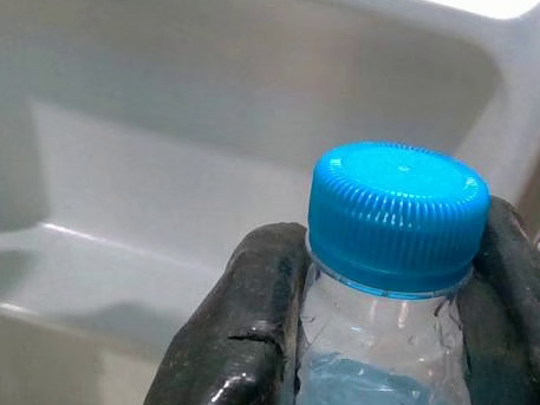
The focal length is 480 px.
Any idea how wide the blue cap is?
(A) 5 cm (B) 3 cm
(B) 3 cm
